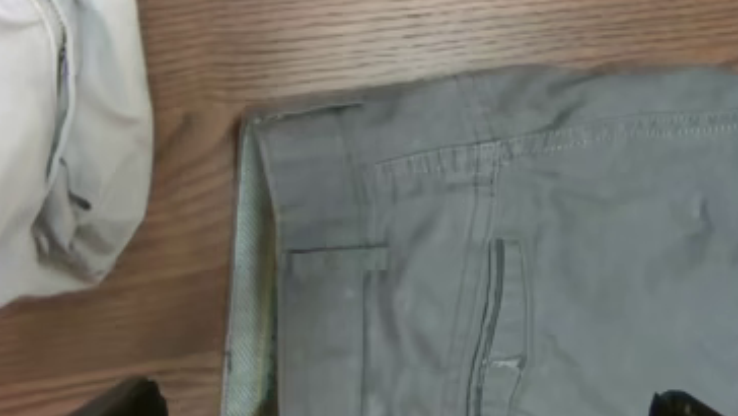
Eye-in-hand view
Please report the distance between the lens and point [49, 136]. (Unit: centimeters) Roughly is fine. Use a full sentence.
The camera is separated from point [49, 136] by 28 cm.
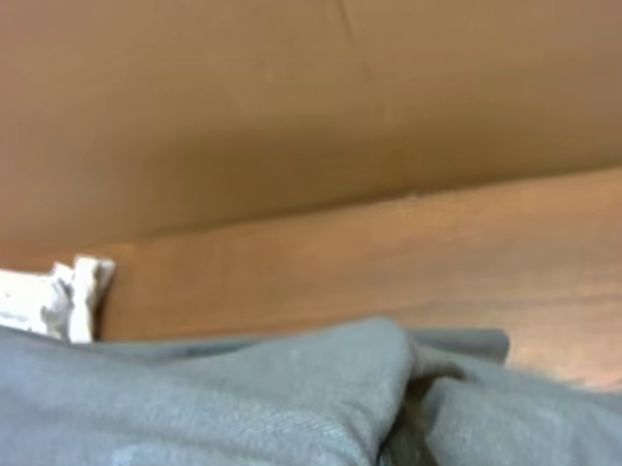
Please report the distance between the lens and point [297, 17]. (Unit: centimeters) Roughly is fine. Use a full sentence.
The camera is separated from point [297, 17] by 51 cm.
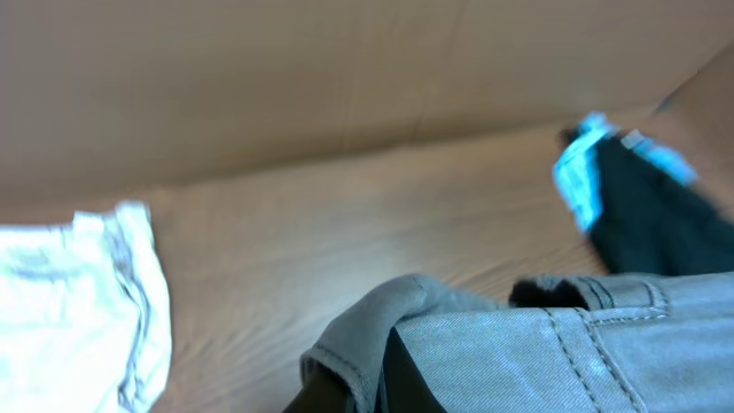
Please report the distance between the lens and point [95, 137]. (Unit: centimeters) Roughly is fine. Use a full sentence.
The camera is separated from point [95, 137] by 47 cm.
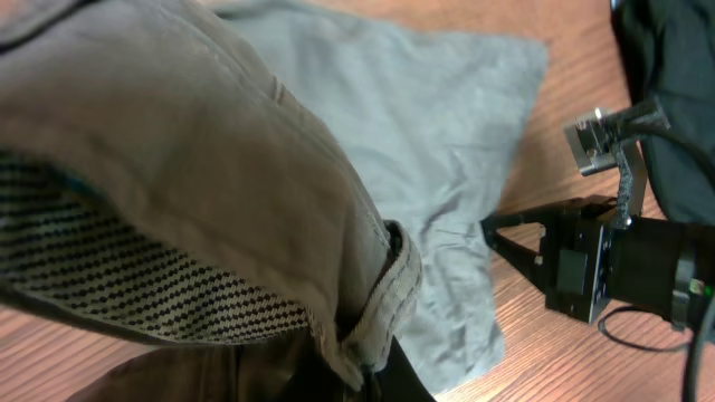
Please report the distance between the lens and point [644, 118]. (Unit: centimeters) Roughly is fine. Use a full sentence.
The camera is separated from point [644, 118] by 21 cm.
